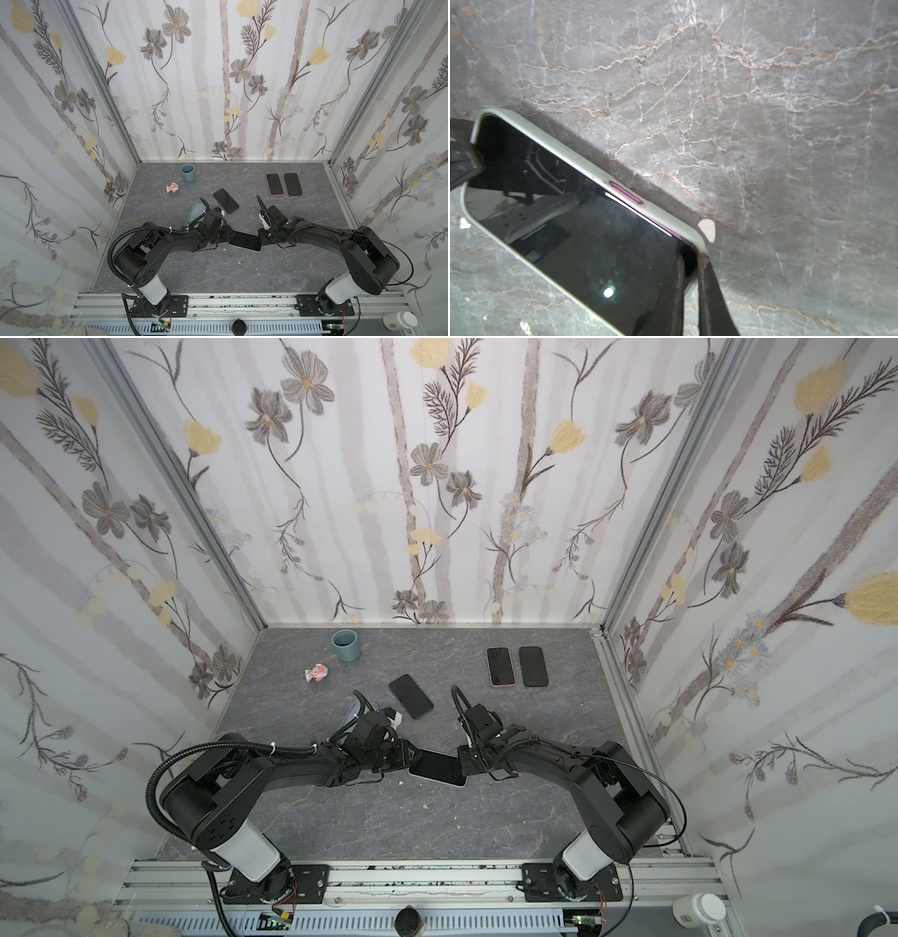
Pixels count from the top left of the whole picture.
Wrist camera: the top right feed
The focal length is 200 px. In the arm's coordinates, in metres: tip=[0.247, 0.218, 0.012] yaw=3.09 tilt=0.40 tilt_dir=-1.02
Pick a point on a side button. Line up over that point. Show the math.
Side button: at (627, 194)
Spot straight below the gripper: (691, 261)
Gap right in the picture ≈ -0.034 m
Gap up in the picture ≈ 0.031 m
Picture right, in the arm's axes = (cos(yaw), sin(yaw)) = (cos(3.09), sin(3.09)) = (-0.999, 0.052)
Picture up, in the arm's axes = (-sin(yaw), cos(yaw)) = (-0.052, -0.999)
Move = gap right · picture right + gap up · picture up = -0.034 · (-0.999, 0.052) + 0.031 · (-0.052, -0.999) = (0.032, -0.033) m
Goal = tip + move = (0.247, 0.218) + (0.032, -0.033) = (0.279, 0.185) m
Distance to move = √(0.032² + (-0.033)²) = 0.046 m
Lined up before moving (within 0.02 m)? 0.046 ≥ 0.02, so no
